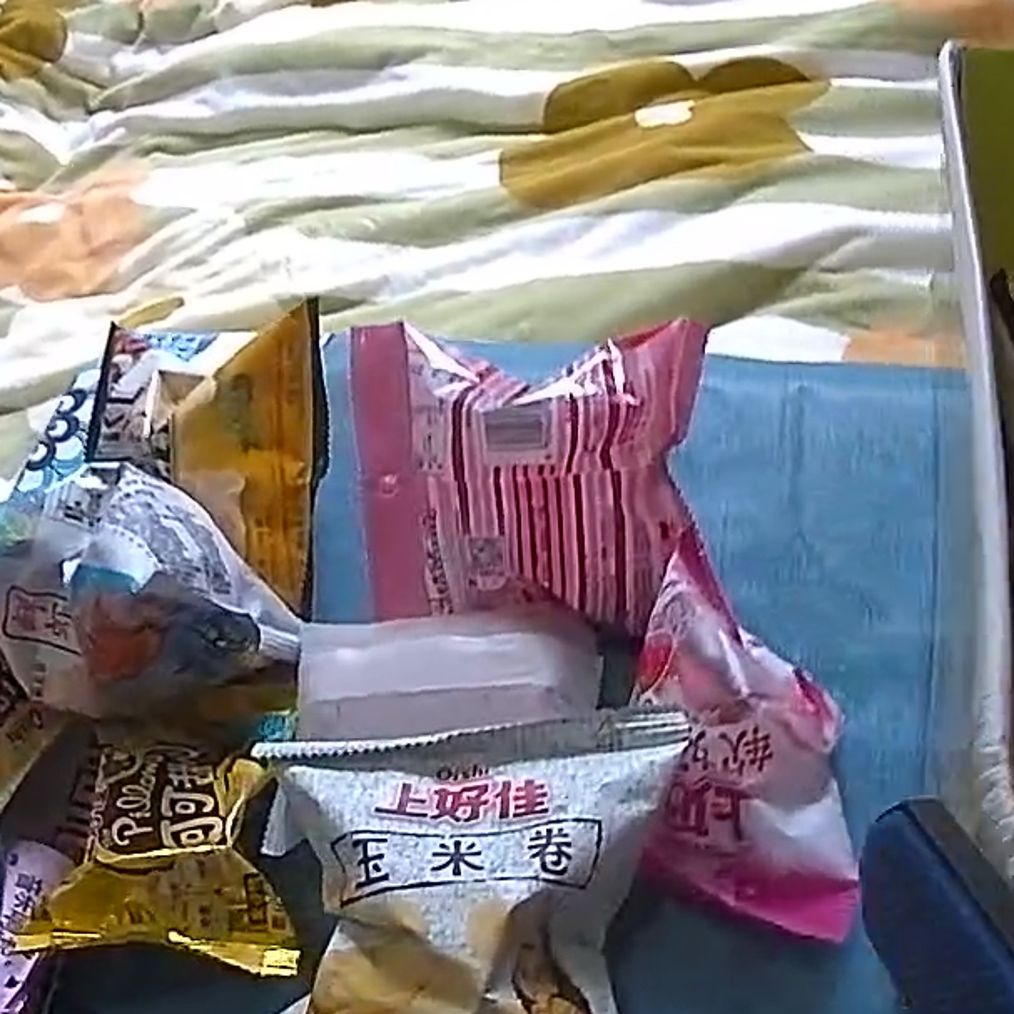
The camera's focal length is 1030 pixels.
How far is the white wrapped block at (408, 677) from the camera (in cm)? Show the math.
True span: about 9.0 cm
Edges: (298, 685), (601, 663)
Span in the image = sqrt((601 - 298)^2 + (685 - 663)^2) = 304 px
Distance from the camera = focal length * true span / span in the image = 1030 * 9.0 / 304 = 30.5 cm
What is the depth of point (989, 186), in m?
0.308
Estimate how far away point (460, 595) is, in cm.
31.5
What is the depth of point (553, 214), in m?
0.717
